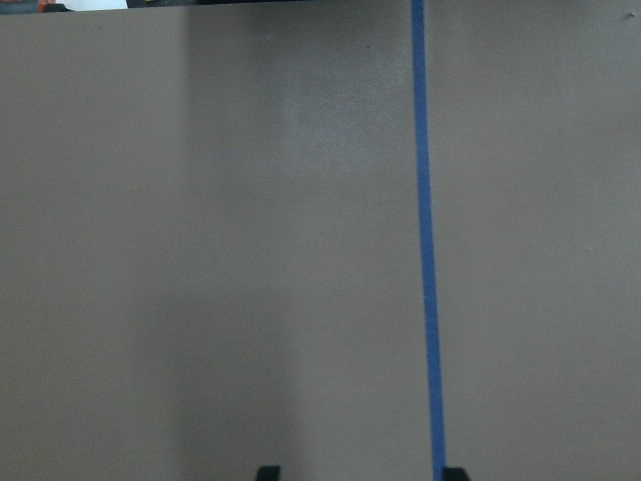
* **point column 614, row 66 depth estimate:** 374 mm.
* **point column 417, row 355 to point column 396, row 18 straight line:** 273 mm.
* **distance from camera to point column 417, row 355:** 356 mm.
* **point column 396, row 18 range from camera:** 383 mm.
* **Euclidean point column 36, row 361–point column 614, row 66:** 519 mm.
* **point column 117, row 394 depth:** 360 mm.
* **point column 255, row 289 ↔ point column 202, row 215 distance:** 73 mm.
